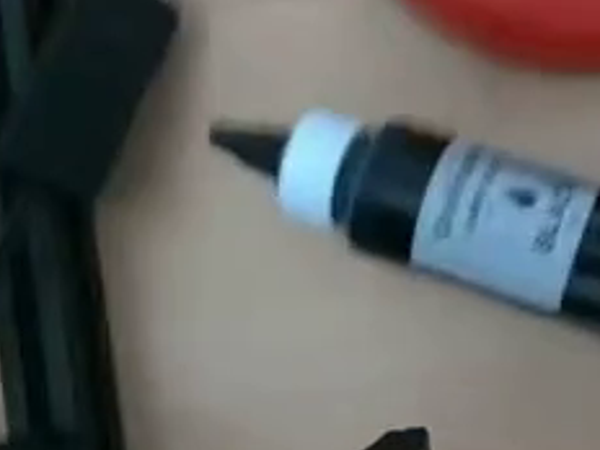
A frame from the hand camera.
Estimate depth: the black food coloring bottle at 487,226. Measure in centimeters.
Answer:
18.2 centimetres.
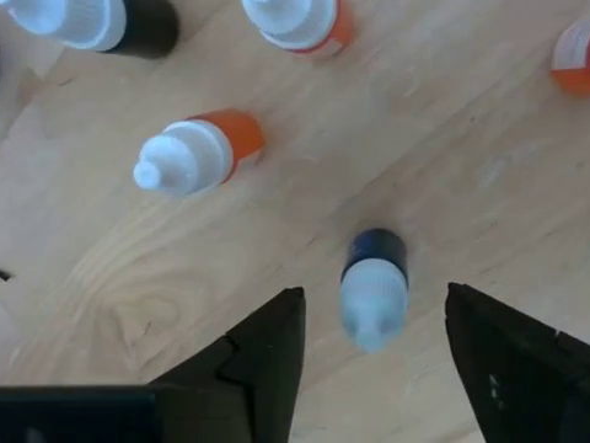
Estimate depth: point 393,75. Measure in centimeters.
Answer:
11.2 centimetres.
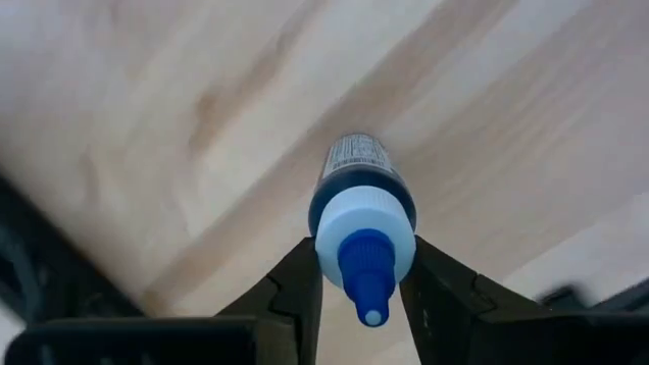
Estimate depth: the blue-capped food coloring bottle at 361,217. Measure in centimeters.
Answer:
8.7 centimetres.
